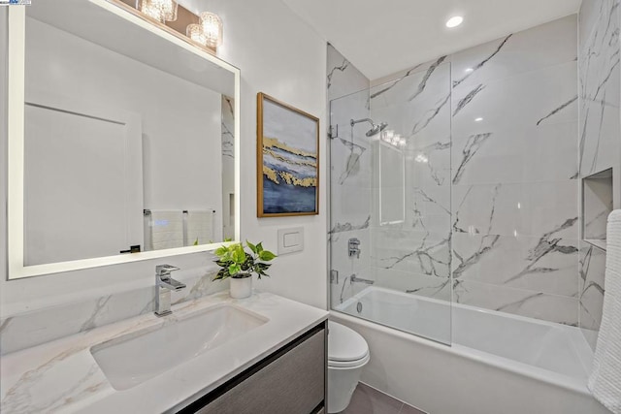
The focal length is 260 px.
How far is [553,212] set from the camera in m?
1.86

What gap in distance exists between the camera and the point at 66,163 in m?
0.85

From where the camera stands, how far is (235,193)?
53.6 inches

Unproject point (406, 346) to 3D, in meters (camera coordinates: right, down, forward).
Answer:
(0.63, 0.92, 1.71)

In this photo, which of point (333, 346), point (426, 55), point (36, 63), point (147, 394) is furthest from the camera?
point (426, 55)

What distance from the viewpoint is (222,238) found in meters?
1.31

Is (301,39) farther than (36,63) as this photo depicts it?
Yes

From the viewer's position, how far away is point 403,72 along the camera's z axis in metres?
2.48

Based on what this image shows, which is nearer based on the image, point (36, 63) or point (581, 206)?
point (36, 63)

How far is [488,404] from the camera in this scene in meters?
1.43

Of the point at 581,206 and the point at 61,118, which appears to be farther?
the point at 581,206

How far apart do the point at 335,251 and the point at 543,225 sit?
1531 mm

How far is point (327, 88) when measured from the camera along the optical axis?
2.05 metres

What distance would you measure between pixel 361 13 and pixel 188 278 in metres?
1.93

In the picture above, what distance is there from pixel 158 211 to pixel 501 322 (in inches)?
94.7

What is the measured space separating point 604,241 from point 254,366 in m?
2.04

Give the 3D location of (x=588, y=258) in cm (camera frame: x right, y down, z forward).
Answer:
(177, 33, 165)

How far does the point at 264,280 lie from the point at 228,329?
0.41 m

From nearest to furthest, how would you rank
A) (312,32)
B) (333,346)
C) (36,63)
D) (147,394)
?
(147,394), (36,63), (333,346), (312,32)

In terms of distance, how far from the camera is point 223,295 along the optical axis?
1.24m

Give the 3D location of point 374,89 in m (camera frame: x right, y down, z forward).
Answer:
(0.55, -1.01, 2.24)

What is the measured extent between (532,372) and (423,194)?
4.08ft

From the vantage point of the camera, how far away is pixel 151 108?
1.08m
